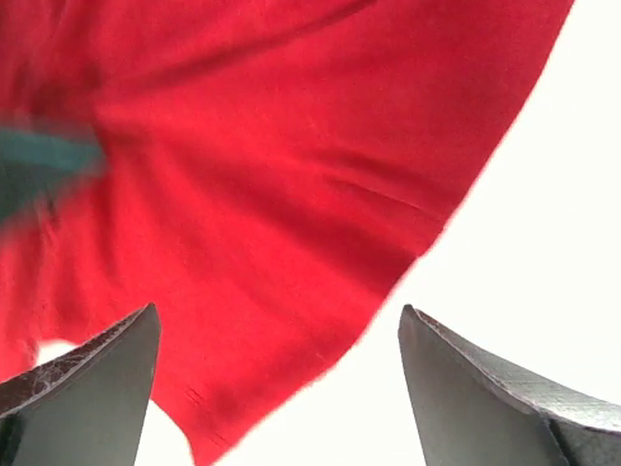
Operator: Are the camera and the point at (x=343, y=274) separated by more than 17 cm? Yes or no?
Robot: Yes.
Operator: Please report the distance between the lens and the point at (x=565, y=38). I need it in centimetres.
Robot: 18.1 cm.
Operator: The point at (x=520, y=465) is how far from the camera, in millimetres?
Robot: 74 mm.
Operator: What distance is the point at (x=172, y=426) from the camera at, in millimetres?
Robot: 275 mm.
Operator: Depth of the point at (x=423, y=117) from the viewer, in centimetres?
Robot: 19.4 cm.
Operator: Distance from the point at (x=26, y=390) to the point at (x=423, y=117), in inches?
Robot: 6.4 in.
